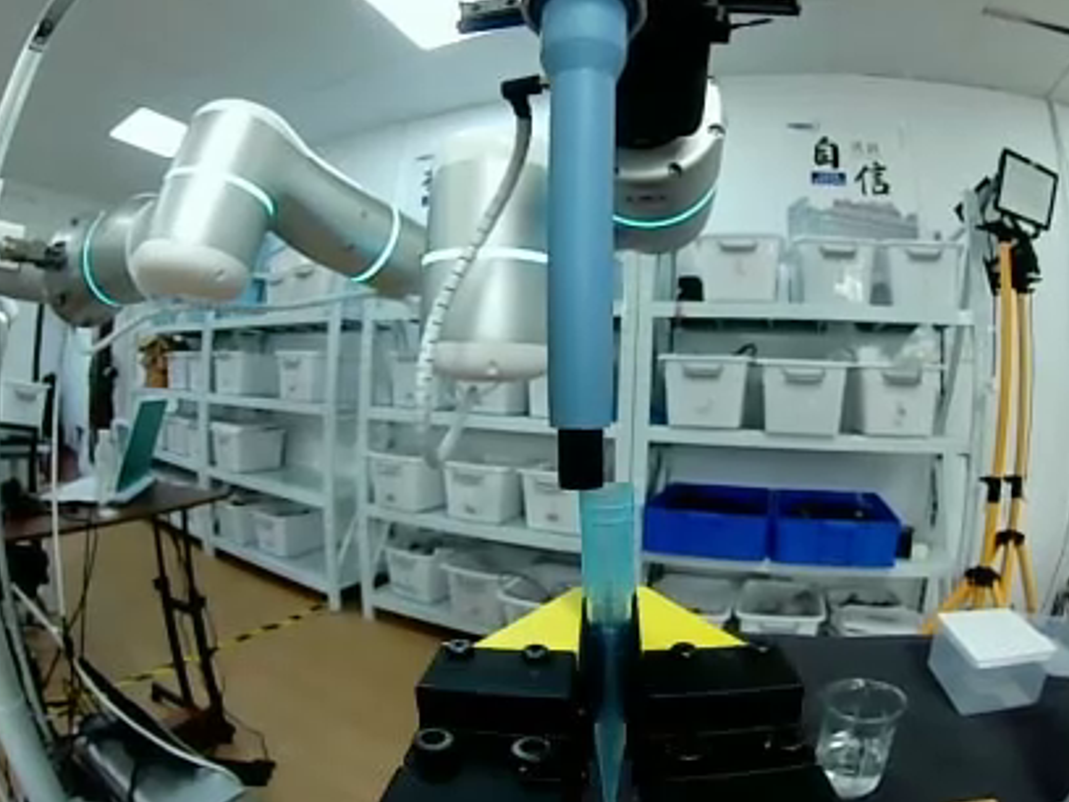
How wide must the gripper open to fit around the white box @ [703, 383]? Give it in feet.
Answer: 0.8 feet or so.
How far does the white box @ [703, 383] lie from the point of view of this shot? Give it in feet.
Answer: Looks like 5.7 feet.
